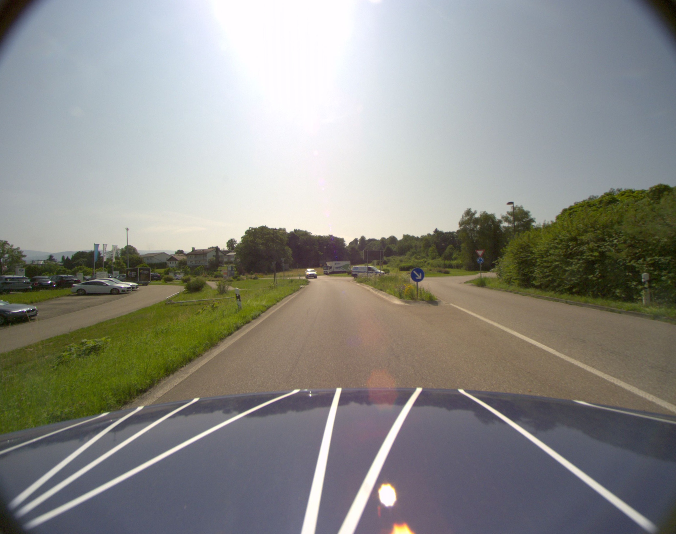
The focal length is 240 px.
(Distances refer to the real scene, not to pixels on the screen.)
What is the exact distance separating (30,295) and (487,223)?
83852mm

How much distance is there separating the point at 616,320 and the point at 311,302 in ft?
35.8

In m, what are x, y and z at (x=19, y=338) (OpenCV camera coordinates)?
(-14.83, 3.19, 11.01)

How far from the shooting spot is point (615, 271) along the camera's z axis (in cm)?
815

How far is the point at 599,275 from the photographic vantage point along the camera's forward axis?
850cm

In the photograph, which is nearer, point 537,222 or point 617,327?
point 617,327

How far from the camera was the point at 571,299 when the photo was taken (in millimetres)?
10030

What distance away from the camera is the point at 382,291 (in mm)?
13902

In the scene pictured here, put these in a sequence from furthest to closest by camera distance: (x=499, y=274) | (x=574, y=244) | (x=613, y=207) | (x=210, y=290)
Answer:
(x=210, y=290) → (x=499, y=274) → (x=613, y=207) → (x=574, y=244)

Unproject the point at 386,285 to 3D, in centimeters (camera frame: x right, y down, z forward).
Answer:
(326, 110, 1625)

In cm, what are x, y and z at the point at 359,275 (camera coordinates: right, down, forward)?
(292, 82, 3482)

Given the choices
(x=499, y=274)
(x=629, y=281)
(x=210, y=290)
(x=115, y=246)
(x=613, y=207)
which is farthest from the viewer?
(x=115, y=246)

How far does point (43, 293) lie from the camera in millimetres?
21295

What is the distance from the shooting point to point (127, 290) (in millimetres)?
25138

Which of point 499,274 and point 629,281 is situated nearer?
point 629,281

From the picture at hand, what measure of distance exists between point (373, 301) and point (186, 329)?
8035 mm

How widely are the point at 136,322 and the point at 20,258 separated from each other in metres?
89.6

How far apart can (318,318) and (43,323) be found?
1779cm

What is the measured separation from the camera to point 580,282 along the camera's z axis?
9.26m

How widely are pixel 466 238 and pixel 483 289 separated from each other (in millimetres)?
60868

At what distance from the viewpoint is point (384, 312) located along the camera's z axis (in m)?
8.80

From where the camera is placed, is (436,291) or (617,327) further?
(436,291)

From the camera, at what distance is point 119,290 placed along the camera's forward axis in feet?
80.6
